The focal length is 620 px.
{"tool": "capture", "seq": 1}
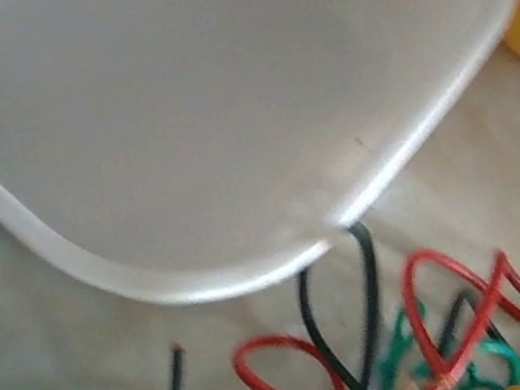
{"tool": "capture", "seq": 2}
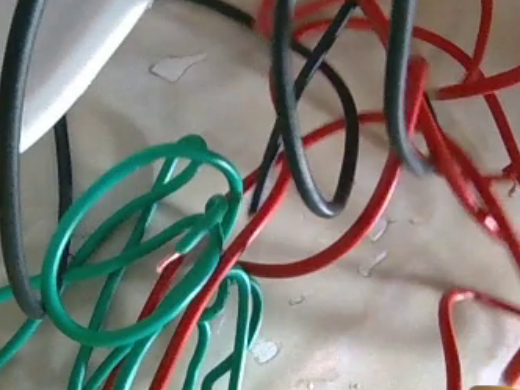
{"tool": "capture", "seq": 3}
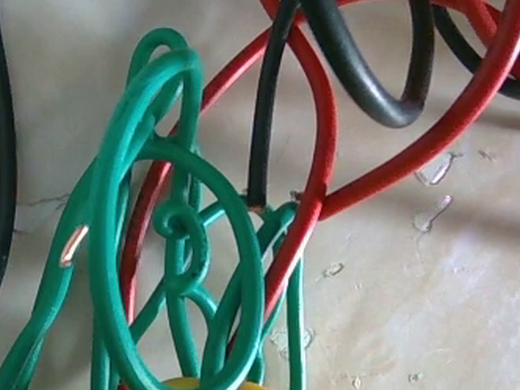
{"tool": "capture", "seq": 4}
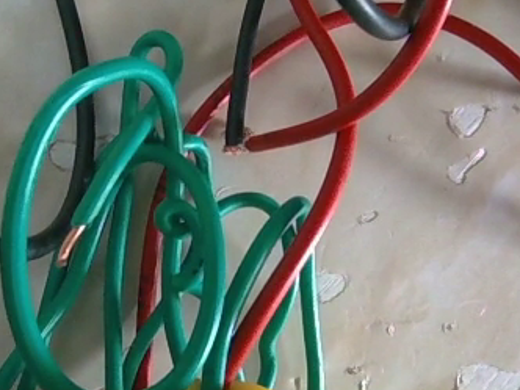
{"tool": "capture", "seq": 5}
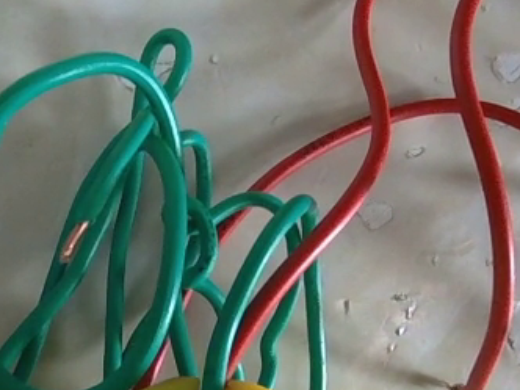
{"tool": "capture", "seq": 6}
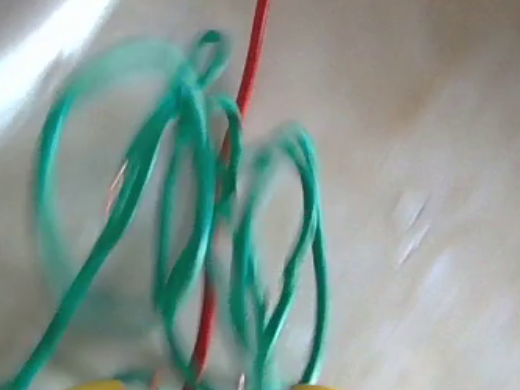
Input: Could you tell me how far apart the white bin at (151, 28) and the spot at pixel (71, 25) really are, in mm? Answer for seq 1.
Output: 29mm
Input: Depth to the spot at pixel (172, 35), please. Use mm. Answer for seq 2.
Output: 163mm
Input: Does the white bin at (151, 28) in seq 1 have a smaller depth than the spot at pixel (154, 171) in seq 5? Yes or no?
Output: No
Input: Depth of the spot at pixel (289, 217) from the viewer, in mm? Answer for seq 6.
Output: 158mm
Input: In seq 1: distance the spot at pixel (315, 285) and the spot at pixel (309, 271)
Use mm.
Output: 5mm
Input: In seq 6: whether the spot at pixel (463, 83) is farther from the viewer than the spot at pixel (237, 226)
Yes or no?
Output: Yes
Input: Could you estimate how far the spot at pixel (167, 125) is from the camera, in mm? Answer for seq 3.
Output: 111mm
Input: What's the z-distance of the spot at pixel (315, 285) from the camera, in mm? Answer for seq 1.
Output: 199mm
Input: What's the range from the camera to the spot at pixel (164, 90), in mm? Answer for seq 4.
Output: 89mm
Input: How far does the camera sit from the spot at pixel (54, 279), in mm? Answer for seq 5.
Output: 99mm
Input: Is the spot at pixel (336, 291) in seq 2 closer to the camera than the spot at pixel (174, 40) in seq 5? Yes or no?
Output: No
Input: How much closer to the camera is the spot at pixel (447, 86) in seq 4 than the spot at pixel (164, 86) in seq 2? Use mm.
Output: 27mm
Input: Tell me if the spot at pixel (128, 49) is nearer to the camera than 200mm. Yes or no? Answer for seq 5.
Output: Yes
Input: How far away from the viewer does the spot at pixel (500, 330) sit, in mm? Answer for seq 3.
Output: 137mm
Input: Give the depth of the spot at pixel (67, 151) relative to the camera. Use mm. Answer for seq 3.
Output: 107mm
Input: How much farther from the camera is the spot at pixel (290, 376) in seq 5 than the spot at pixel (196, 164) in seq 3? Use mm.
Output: 33mm
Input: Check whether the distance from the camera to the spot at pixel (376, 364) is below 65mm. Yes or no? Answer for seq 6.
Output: No
